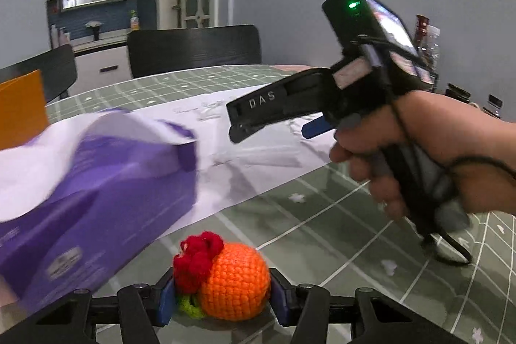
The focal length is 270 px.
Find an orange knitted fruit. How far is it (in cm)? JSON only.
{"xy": [235, 291], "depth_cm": 12.2}
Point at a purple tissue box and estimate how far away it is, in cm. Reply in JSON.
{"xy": [122, 193], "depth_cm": 15.0}
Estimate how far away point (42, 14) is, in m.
1.017
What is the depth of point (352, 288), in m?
0.153
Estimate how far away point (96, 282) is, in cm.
15.3
